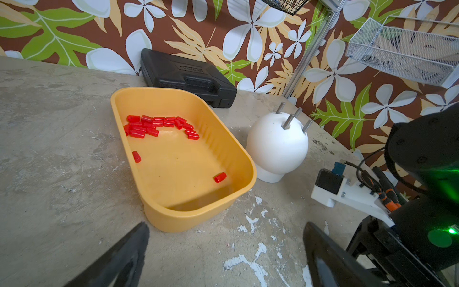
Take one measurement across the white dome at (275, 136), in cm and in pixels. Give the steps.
Real size: about 10.9 cm
Edges: (261, 117), (297, 167)
Size in pixels = sqrt((297 - 261)^2 + (167 - 117)^2) = 62 px
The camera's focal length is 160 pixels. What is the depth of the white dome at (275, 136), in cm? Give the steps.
Distance from the camera = focal length * real size / size in pixels = 160 * 10.9 / 62 = 28.1 cm
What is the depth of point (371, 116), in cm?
62.0
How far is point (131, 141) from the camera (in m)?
0.27
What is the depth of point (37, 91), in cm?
28.3
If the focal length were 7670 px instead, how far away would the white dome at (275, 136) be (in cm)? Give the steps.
Distance from the camera = focal length * real size / size in pixels = 7670 * 10.9 / 62 = 1348.4 cm
